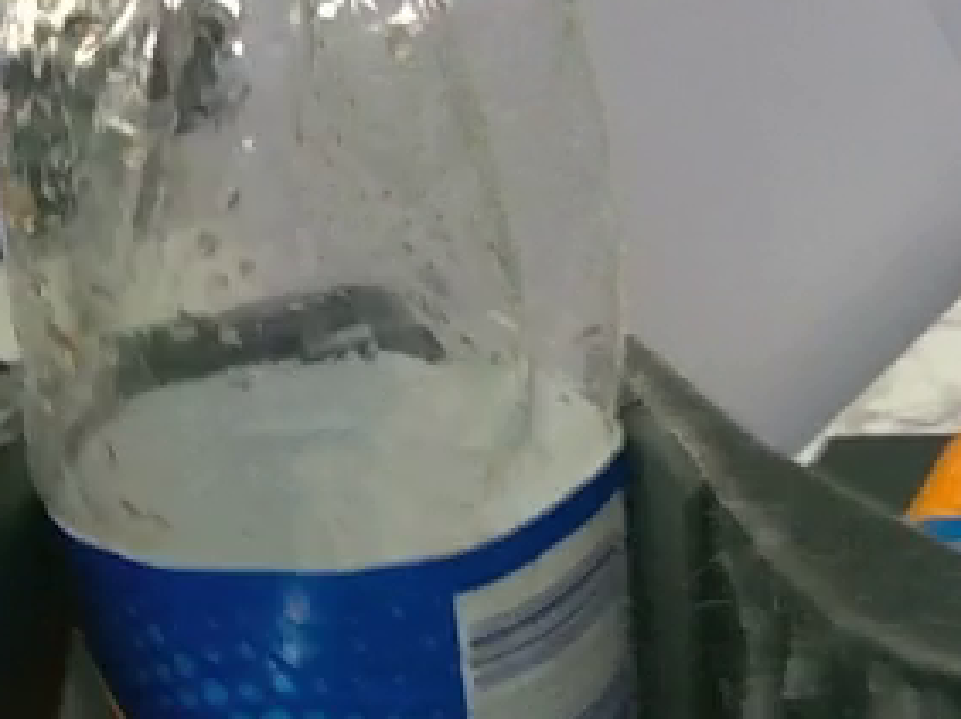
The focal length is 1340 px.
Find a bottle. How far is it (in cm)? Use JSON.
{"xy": [298, 120], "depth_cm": 9.8}
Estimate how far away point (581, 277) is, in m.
0.11
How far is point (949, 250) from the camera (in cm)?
96.9
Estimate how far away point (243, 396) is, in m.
0.10
